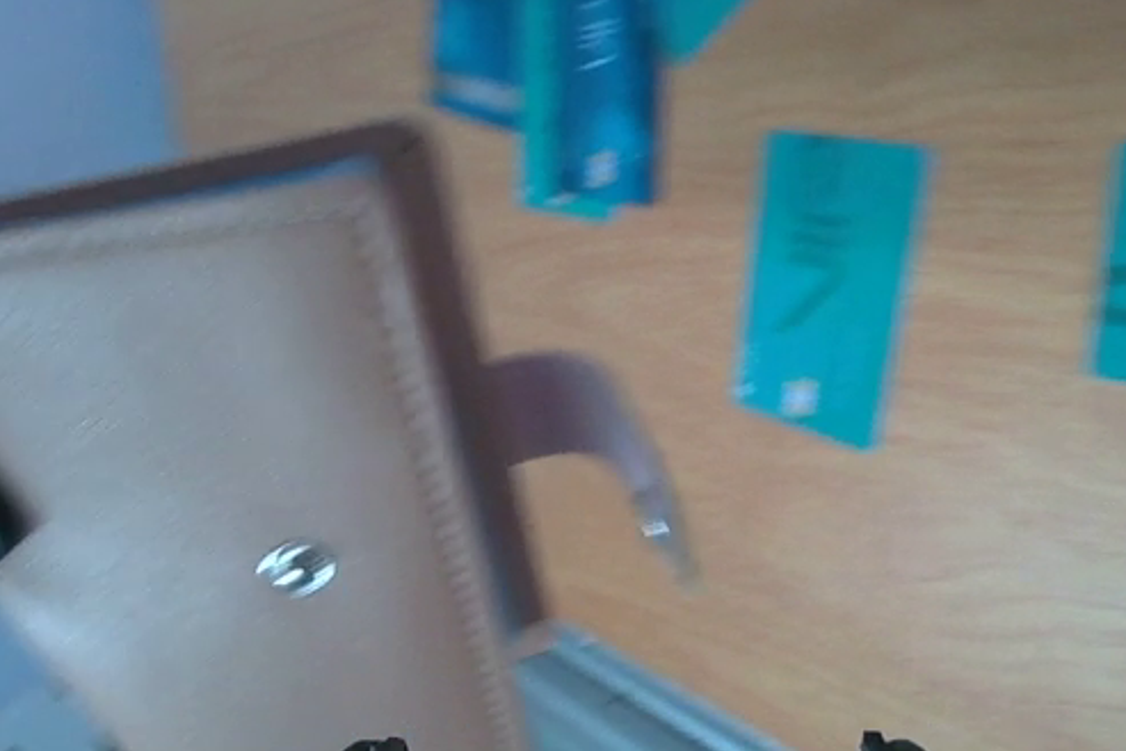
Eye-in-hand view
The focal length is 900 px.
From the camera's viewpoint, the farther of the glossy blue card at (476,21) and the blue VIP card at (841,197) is the glossy blue card.
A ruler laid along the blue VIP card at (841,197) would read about 3.3 inches.
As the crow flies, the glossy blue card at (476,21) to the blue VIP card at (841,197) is 7.2 inches.
